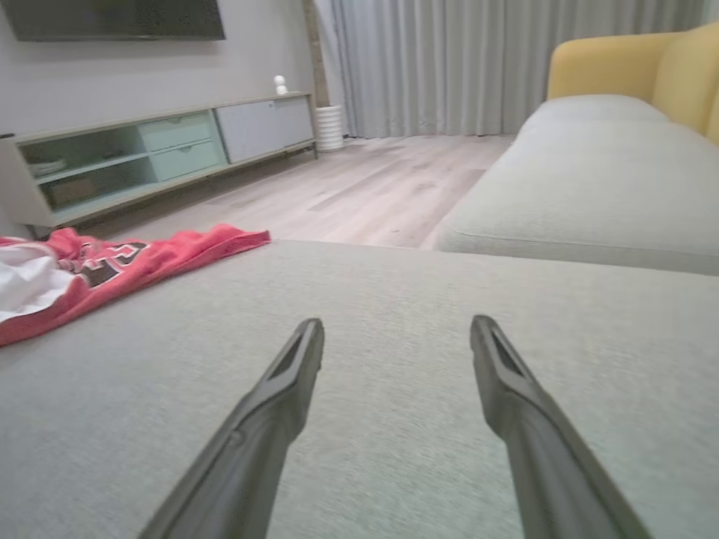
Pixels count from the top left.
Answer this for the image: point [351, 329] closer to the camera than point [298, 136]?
Yes.
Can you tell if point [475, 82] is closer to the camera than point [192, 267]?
No.
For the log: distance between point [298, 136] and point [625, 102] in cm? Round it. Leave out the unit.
214
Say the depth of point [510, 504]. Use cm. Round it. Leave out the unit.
15
